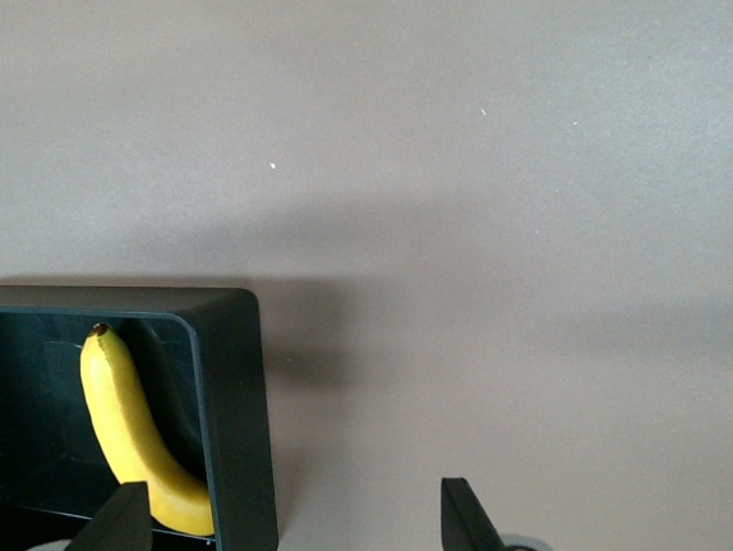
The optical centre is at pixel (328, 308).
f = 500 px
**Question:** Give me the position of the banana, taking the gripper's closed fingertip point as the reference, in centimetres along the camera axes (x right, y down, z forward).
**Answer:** (-13.5, 4.4, 20.5)

